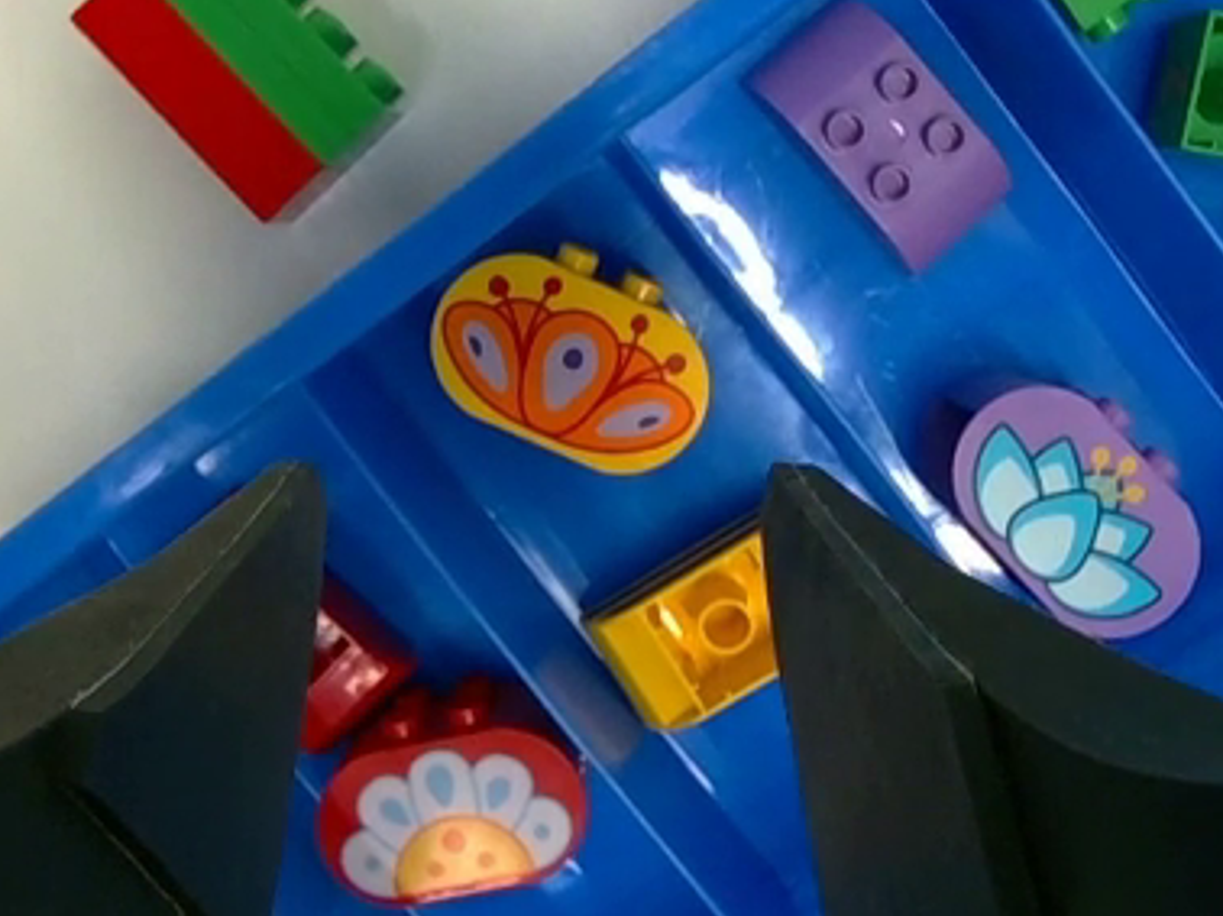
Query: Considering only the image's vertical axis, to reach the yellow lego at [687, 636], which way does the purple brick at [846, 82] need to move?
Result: down
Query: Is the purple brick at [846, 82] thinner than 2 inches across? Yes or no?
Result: yes
